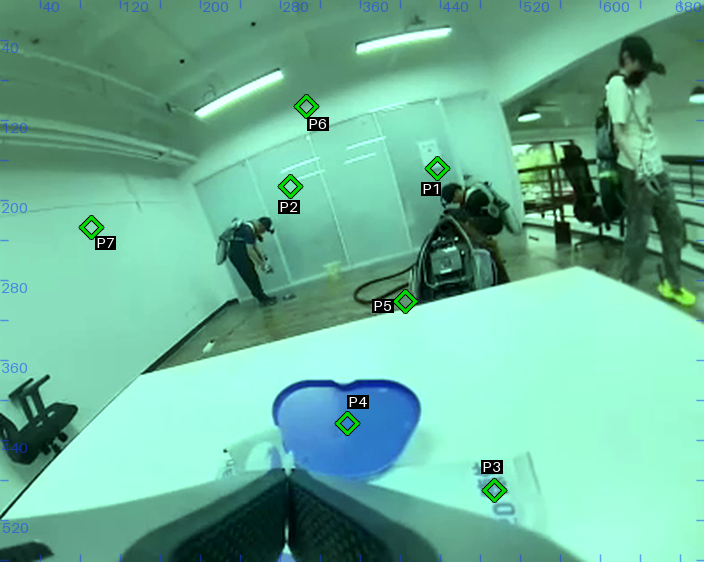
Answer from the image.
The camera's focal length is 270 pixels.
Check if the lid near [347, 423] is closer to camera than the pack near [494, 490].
No.
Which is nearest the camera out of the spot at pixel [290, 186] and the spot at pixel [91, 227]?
The spot at pixel [91, 227].
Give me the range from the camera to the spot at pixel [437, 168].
13.6 feet.
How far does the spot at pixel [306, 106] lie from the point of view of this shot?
12.8 feet.
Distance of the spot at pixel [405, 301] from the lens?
8.1 feet.
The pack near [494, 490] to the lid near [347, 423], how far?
0.3 feet.
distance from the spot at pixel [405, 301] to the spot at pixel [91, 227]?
11.1 feet.
